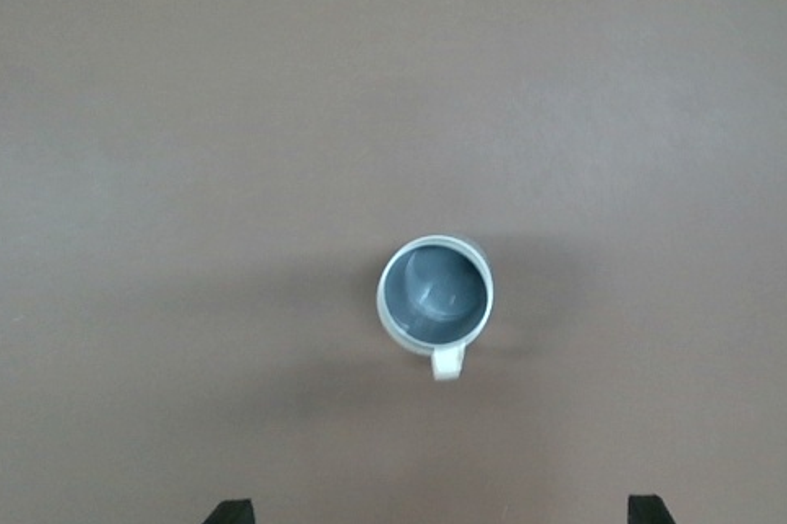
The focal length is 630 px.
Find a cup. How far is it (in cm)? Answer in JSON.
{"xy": [435, 284], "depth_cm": 53.3}
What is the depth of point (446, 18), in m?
0.517
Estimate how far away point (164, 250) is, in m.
0.551
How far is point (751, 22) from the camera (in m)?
0.508
